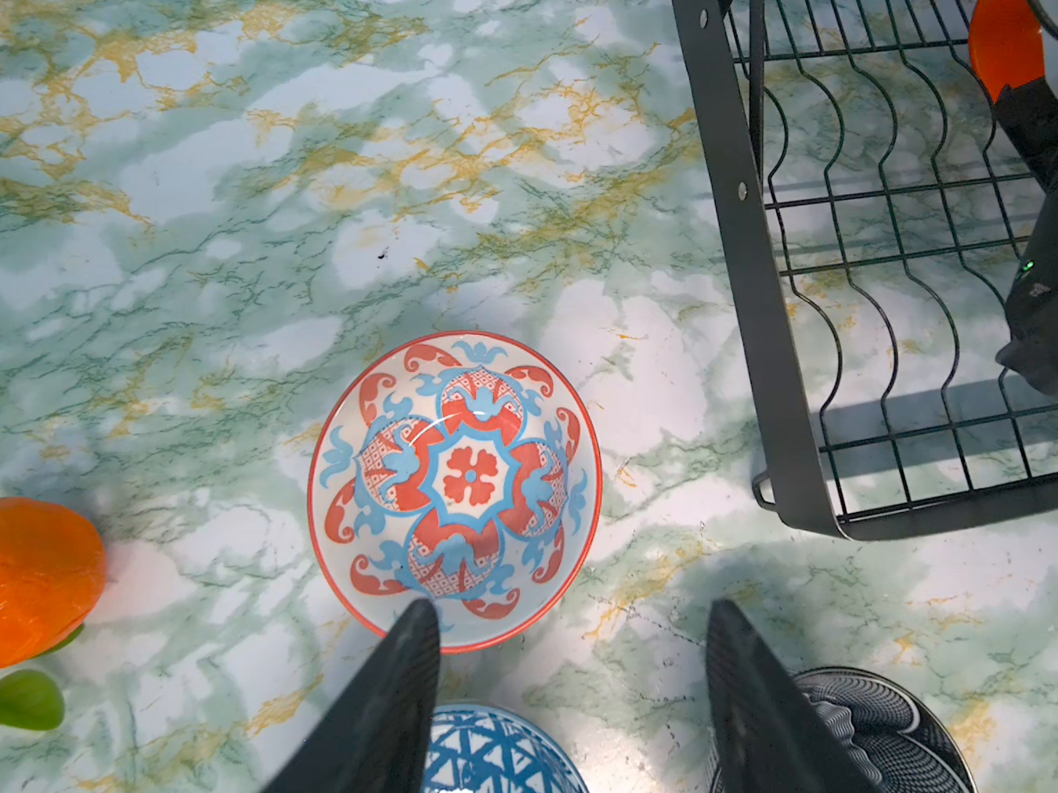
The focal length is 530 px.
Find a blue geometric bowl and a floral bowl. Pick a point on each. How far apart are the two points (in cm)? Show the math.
Blue geometric bowl: at (499, 774), depth ≈ 19.6 cm
Floral bowl: at (456, 454), depth ≈ 27.3 cm
Offset across the image ≈ 10.0 cm
Depth offset = 27.3 - 19.6 = 7.7 cm
Straight-line distance = √(offset across the image² + depth offset²) = √(10.0² + 7.7²) = 12.6 cm
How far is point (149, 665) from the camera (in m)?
0.248
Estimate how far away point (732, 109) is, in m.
0.265
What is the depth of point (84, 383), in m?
0.272
